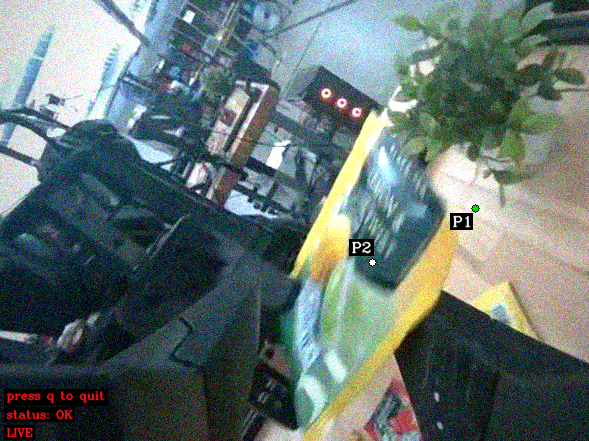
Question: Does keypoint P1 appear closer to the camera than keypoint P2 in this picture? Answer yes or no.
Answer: no

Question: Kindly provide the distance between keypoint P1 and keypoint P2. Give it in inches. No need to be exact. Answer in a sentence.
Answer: From keypoint P1 to keypoint P2 it is 14 inches.

